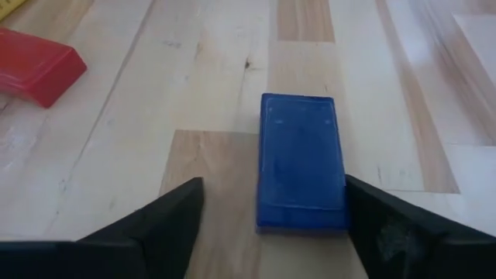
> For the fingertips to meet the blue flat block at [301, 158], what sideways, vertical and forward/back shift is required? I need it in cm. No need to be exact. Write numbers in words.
Right by one centimetre, up by two centimetres, back by one centimetre
